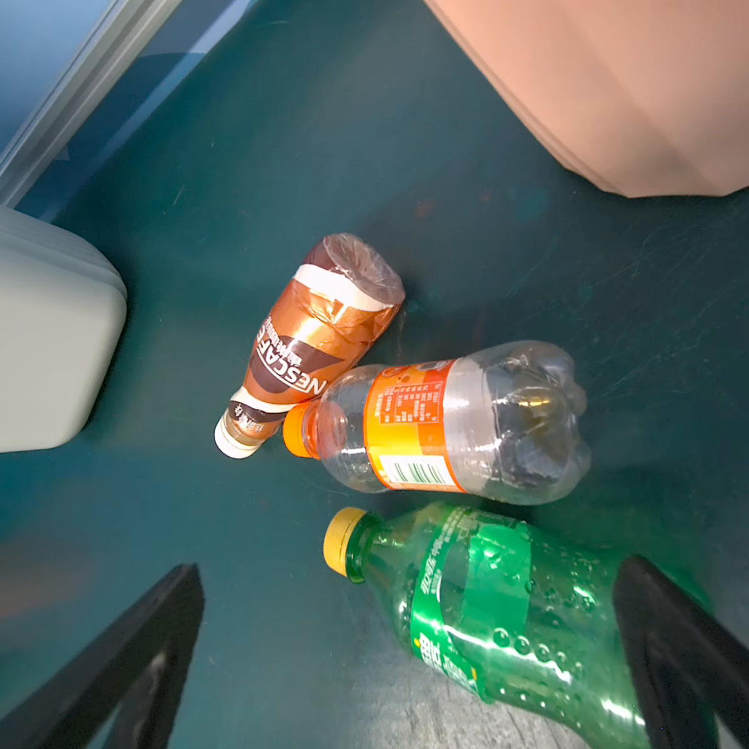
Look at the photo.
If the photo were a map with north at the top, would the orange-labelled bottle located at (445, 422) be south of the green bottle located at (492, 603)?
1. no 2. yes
1

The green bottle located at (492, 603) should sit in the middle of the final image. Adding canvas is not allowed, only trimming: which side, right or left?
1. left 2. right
1

